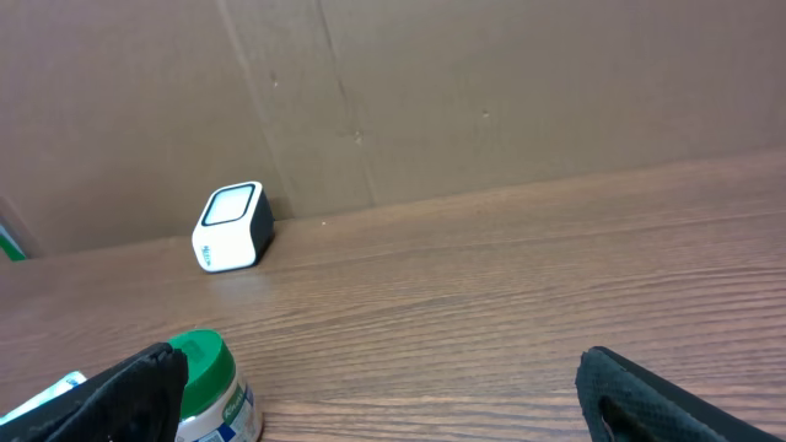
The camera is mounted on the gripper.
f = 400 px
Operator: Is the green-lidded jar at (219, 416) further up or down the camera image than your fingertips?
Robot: down
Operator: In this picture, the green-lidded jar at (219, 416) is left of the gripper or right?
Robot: left
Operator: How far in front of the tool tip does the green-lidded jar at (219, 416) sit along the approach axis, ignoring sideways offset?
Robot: approximately 11.3cm
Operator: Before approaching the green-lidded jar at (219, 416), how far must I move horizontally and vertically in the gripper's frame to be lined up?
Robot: left: 11.4cm, down: 15.9cm
